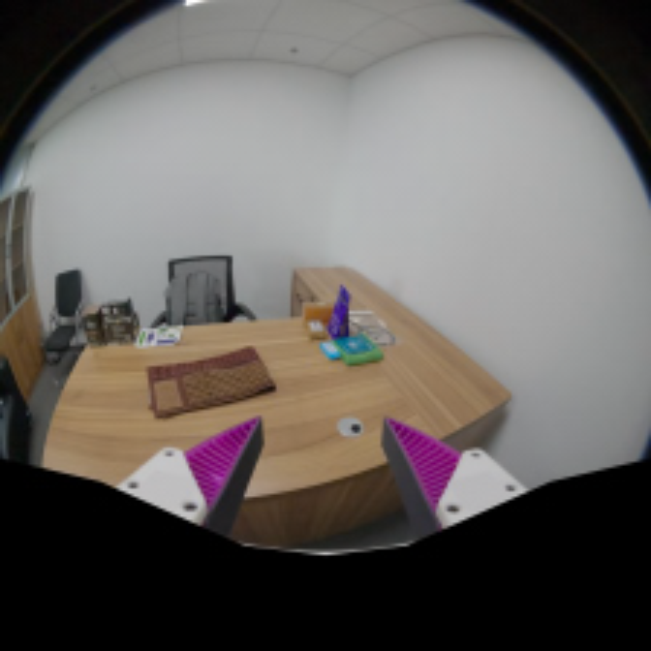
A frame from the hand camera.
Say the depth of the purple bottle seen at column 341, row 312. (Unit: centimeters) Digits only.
92.2
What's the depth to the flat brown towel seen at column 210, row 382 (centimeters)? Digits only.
64.4
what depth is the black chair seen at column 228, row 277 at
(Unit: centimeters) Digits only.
143.0
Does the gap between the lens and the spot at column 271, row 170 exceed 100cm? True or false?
True
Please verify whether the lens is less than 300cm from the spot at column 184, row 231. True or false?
True
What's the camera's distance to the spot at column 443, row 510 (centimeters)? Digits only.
6.1
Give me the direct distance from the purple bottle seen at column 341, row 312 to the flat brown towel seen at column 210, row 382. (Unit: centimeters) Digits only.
51.1
